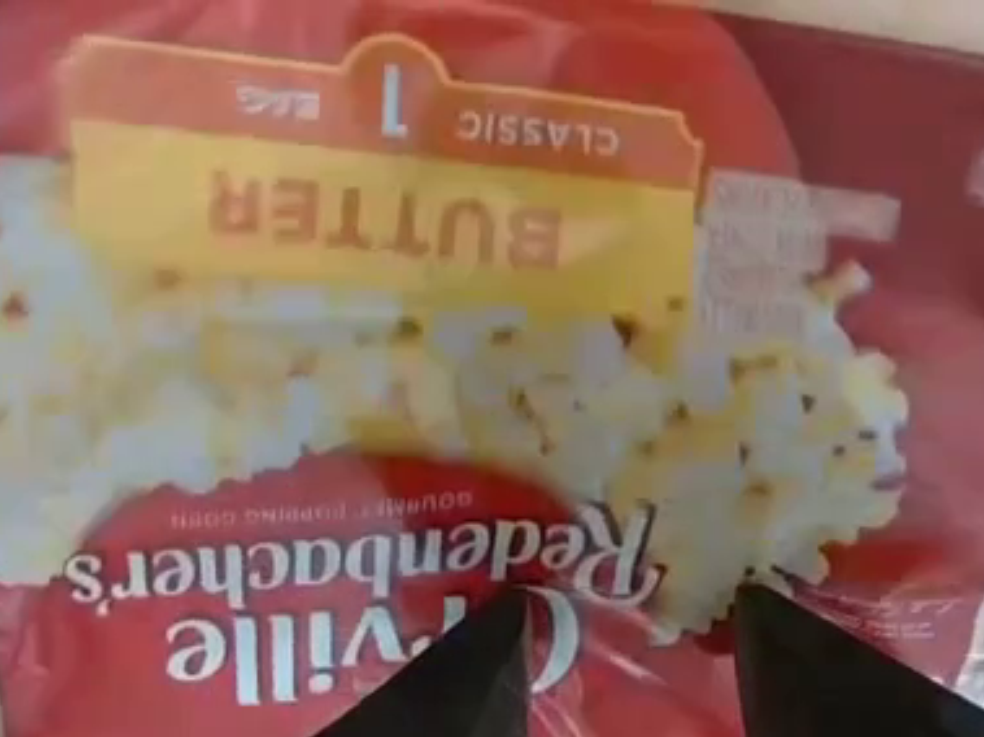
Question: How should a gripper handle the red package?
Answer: It should grasp the package gently so that the wrapper is not torn and the contents are not crushed.

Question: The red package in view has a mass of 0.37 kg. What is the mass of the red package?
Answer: The red package has a mass of 0.37 kg.

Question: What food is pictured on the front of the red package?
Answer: Popped popcorn

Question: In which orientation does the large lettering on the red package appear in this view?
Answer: The lettering appears upside down.

Question: How far left/right, up/down and in/out from the fingertips is the bag at (388, 390)? (Unit: centimeters) Use signs: + is right and down and forward.
Answer: (-3.1, -3.0, +0.0)

